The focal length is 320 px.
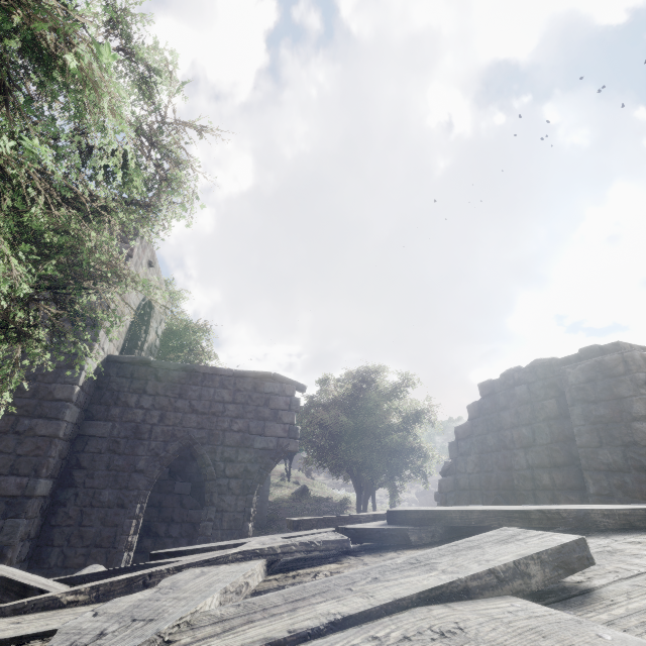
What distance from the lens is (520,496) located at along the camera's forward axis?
702 centimetres

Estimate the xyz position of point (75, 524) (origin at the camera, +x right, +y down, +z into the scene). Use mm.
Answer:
(-6036, 4905, 7867)

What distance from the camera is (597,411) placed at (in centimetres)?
546

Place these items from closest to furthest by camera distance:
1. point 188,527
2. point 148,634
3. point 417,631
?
point 417,631 < point 148,634 < point 188,527

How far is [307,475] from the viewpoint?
51.3 metres

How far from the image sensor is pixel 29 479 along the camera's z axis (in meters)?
7.15

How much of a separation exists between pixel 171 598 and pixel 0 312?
221 centimetres

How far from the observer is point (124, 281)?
2.76 meters

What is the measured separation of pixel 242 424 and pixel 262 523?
1509 centimetres

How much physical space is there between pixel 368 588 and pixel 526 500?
24.6ft

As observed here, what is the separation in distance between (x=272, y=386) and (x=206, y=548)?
23.6ft

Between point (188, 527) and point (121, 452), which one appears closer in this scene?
point (121, 452)

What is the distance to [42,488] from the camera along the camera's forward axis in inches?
287

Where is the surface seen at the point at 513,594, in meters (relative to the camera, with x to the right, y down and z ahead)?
(0.73, 1.04, 1.24)

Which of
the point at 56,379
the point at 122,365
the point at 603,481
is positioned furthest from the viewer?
the point at 122,365

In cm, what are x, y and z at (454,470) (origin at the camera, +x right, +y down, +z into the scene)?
(369, 414, 905)

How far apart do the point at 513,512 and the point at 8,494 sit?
957 centimetres

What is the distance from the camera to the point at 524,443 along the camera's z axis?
709 cm

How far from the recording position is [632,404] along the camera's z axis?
4984mm

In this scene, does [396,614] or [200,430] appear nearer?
[396,614]

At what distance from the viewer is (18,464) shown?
721 centimetres

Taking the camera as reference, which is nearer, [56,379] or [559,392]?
[559,392]

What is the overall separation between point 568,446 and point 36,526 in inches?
455
